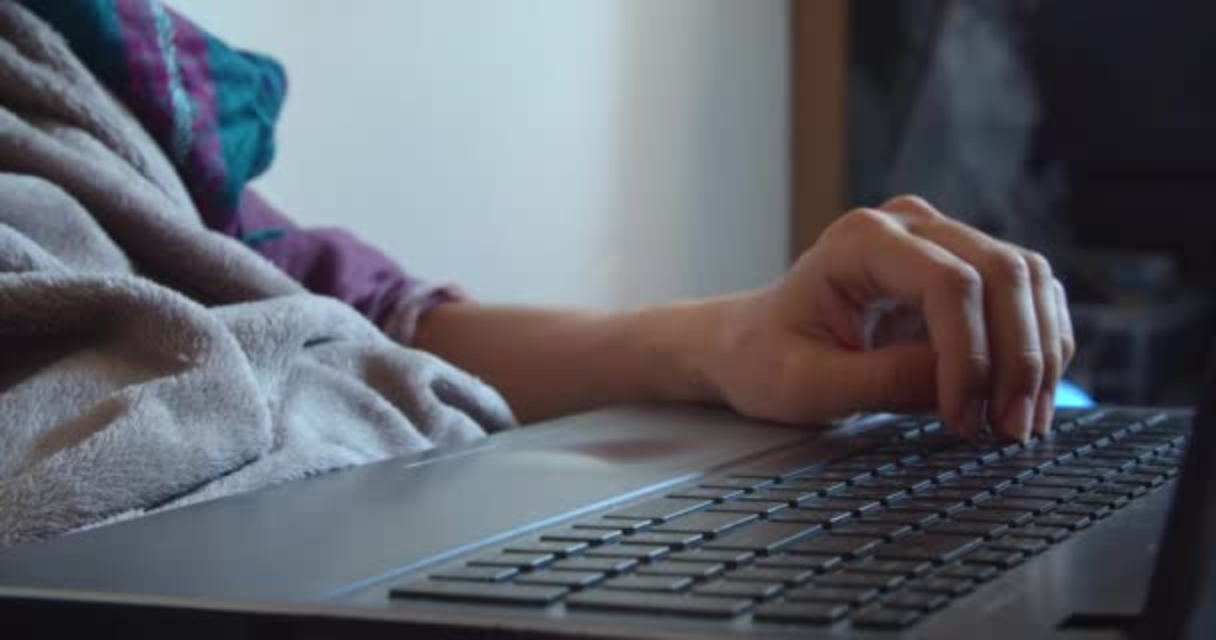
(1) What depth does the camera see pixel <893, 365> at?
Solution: 44.5 in
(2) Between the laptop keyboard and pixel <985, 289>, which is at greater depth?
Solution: Pixel <985, 289>
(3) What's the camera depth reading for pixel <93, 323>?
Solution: 39.0 in
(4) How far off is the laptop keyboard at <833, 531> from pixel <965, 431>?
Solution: 9.5 in
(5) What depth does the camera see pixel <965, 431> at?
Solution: 41.7 in
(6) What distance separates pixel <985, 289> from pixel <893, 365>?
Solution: 2.3 in
